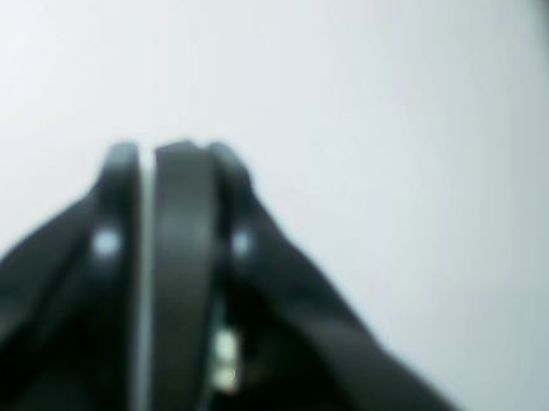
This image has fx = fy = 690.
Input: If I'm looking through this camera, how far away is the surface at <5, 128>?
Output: approx. 10.9 centimeters
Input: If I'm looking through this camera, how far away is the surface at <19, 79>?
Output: approx. 10.9 centimeters
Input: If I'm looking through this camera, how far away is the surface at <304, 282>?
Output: approx. 9.0 centimeters
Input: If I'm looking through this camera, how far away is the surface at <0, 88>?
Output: approx. 10.8 centimeters
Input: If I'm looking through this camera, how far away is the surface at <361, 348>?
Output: approx. 7.9 centimeters
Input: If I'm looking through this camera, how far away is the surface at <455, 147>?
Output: approx. 13.9 centimeters
